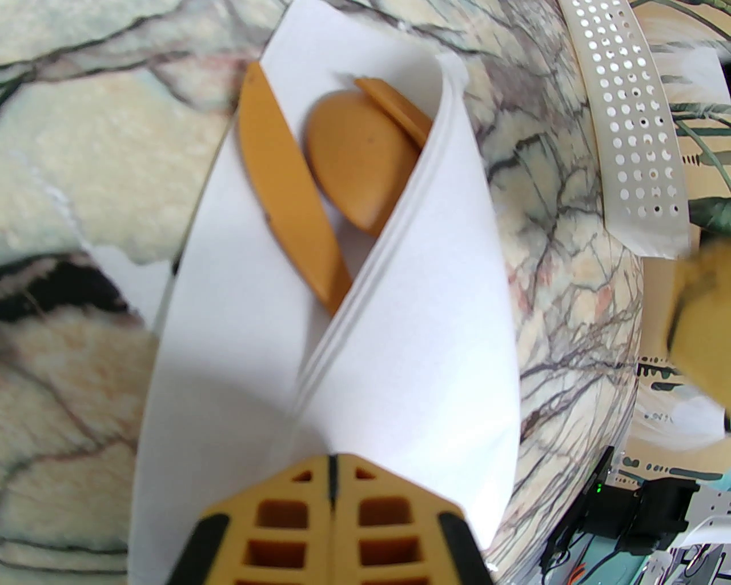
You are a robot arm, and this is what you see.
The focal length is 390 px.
Please report the distance between the lens and pixel (153, 117). Reply in plain English.
Answer:
It's roughly 0.068 metres from the lens.
In terms of distance from the camera, does pixel (135, 376) exceed the napkin located at (411, 355)? Write 1 for yes and 0 for no.
Answer:
0
How much distance separates the camera from the spoon bowl located at (357, 159)? Reply in plain English.
Answer:
Looks like 0.081 metres.
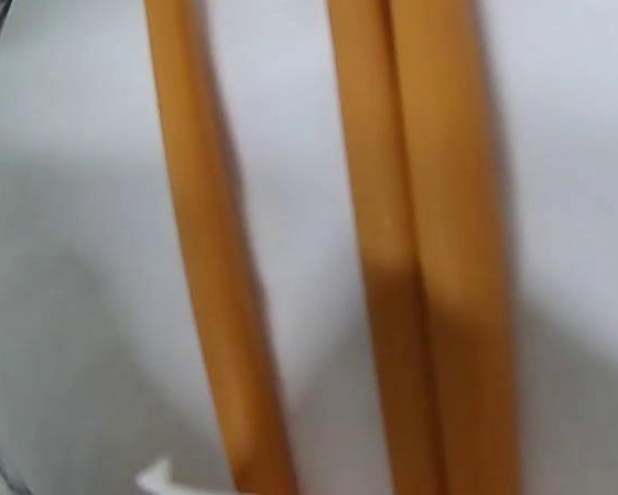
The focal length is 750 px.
Please report the distance between the lens and pixel (478, 111). Reply in plain English.
Answer:
It's roughly 0.074 metres from the lens.
In terms of distance from the camera, does pixel (337, 445) exceed pixel (97, 55)? Write 1 for yes and 0 for no.
Answer:
0
How much distance separates the camera from the utensils located at (375, 160)? Reply in plain English.
Answer:
Looks like 0.080 metres.
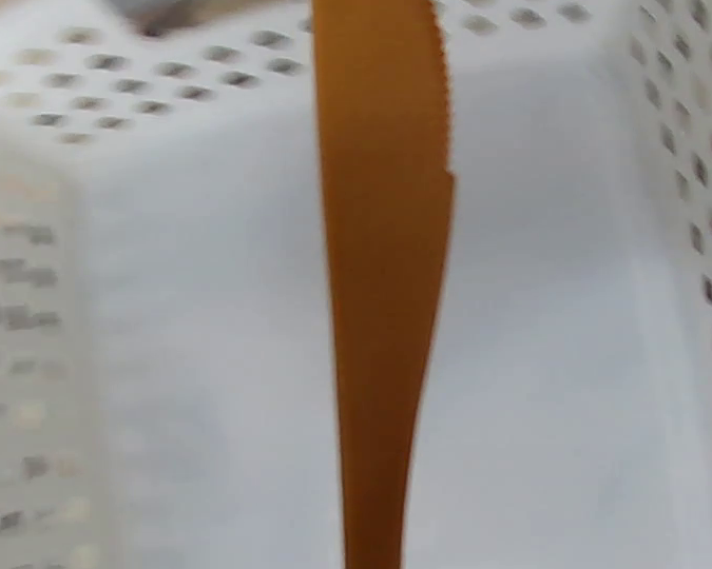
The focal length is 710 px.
Please report the distance between the lens and the orange knife located at (384, 268). Reply in plain English.
Answer:
It's roughly 0.070 metres from the lens.
How much distance separates the camera from pixel (294, 355)? Reply in plain English.
Answer:
Looks like 0.211 metres.
